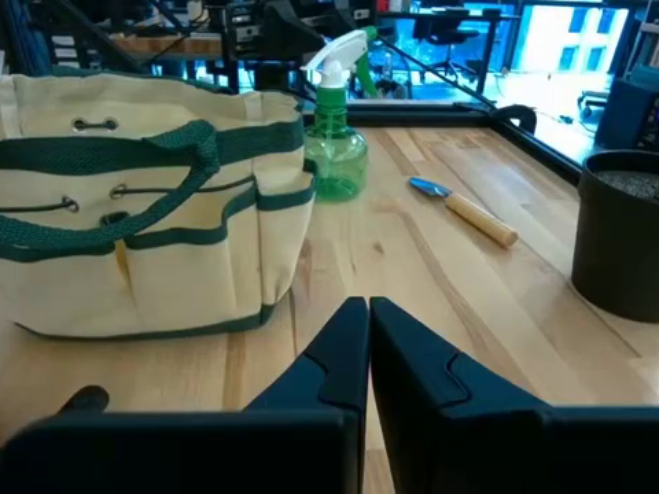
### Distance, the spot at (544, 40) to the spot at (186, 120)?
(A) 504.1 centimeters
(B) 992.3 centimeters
A

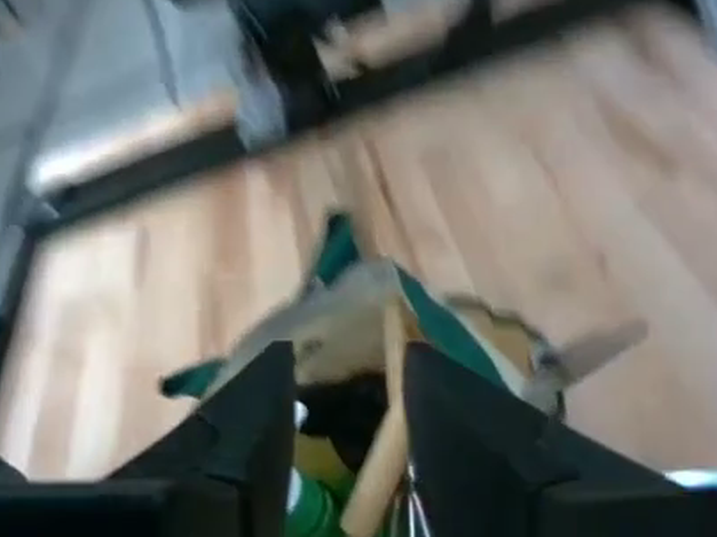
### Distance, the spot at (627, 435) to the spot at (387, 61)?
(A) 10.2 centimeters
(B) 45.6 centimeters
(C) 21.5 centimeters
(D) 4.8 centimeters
B

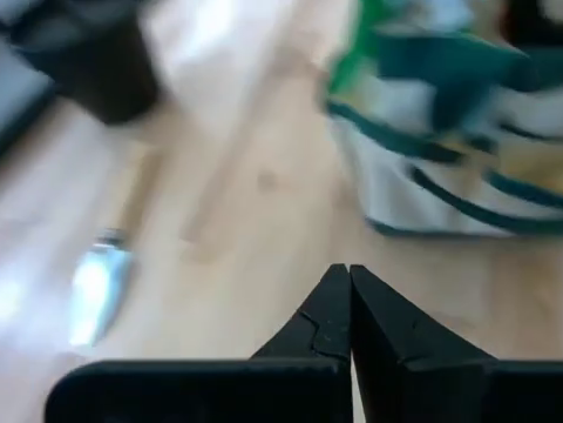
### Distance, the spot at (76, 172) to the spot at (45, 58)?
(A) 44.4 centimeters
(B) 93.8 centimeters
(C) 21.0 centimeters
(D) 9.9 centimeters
D

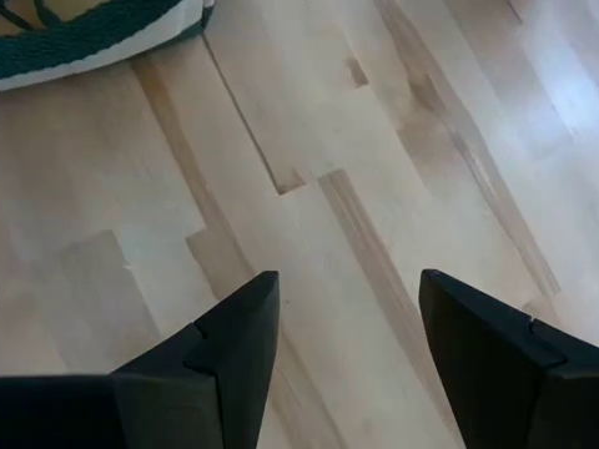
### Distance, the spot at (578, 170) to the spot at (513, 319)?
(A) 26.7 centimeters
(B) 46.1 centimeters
A

